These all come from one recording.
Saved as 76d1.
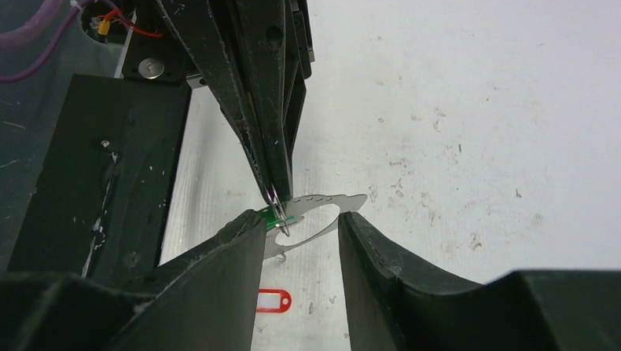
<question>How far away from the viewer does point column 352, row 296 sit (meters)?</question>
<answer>Close to 0.105 m.</answer>
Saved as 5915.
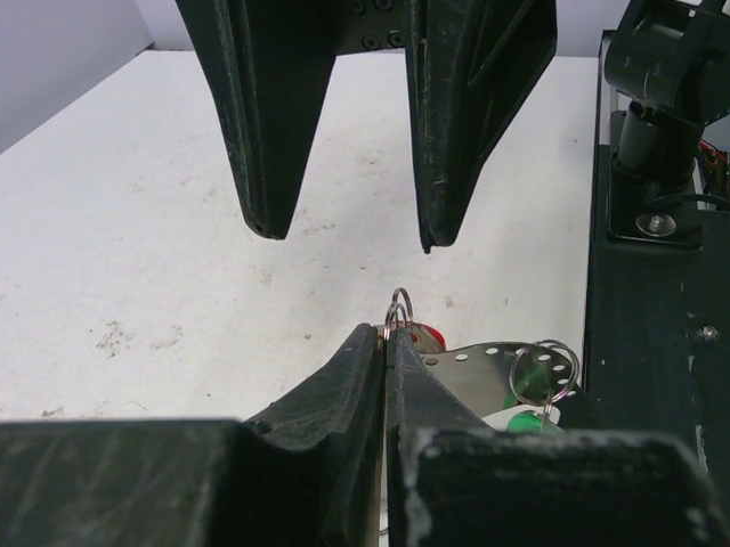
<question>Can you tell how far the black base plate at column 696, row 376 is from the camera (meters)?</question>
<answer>Close to 0.298 m.</answer>
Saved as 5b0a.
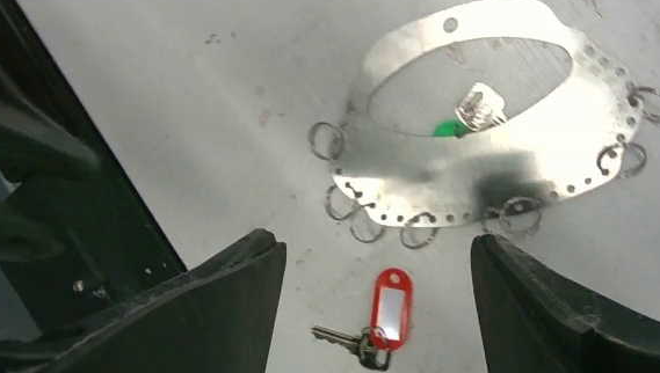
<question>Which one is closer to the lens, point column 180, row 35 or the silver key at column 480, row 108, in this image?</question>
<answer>The silver key at column 480, row 108 is the nearer one.</answer>
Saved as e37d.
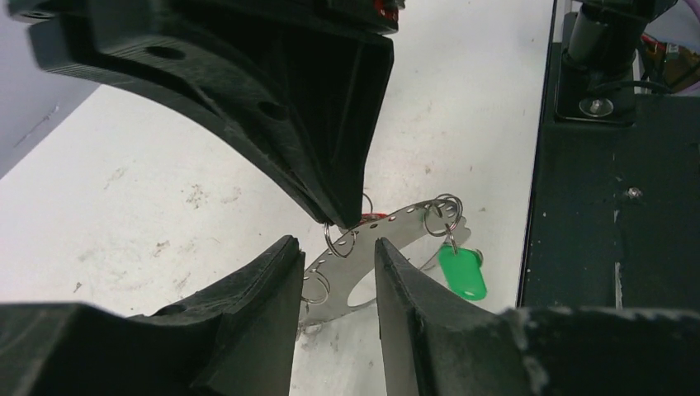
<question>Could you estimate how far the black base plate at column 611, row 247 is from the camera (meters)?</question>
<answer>Roughly 0.286 m.</answer>
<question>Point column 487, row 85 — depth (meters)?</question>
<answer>0.424 m or so.</answer>
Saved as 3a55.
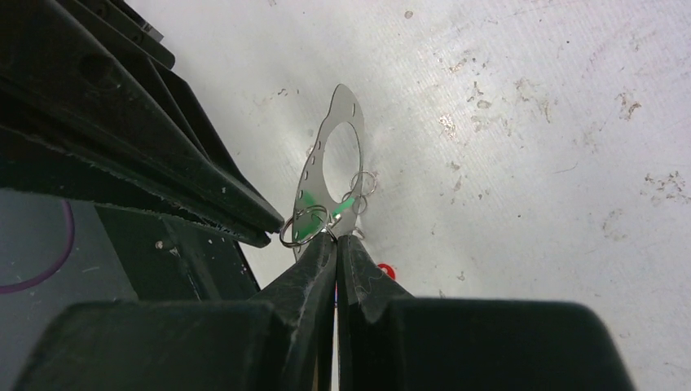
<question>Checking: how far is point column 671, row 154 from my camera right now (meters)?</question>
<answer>Maybe 0.265 m.</answer>
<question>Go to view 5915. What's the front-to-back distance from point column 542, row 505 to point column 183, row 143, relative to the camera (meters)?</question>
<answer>I'd say 0.576 m.</answer>
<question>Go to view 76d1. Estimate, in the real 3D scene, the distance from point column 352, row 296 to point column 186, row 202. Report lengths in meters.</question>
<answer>Roughly 0.302 m in a straight line.</answer>
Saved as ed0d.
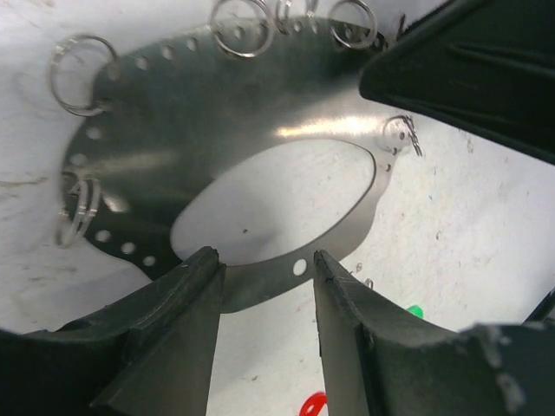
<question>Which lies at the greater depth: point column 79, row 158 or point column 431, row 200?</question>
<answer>Point column 431, row 200 is further away.</answer>
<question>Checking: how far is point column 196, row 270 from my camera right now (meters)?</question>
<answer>The depth is 0.114 m.</answer>
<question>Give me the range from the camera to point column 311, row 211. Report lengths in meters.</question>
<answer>Maybe 0.182 m.</answer>
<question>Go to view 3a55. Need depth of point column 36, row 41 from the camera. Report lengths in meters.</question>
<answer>0.077 m or so.</answer>
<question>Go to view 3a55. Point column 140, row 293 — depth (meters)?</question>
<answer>It's about 0.377 m away.</answer>
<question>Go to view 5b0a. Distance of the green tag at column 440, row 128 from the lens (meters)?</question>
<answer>Its depth is about 0.282 m.</answer>
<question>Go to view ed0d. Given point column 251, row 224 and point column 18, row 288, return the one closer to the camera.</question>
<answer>Point column 18, row 288 is closer.</answer>
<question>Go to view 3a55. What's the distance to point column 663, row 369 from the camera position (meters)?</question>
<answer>It's about 0.275 m away.</answer>
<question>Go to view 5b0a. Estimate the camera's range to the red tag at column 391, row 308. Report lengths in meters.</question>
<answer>0.299 m or so.</answer>
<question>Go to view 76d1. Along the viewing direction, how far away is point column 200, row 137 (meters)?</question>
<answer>Around 0.398 m.</answer>
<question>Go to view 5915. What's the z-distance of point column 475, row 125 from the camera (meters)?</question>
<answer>It's about 0.131 m away.</answer>
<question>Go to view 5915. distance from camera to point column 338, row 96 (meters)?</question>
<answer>Depth: 0.629 m.</answer>
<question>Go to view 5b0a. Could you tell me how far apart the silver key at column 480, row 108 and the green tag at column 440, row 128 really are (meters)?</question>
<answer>The distance is about 0.025 m.</answer>
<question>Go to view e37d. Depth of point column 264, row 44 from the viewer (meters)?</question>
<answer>Looks like 0.087 m.</answer>
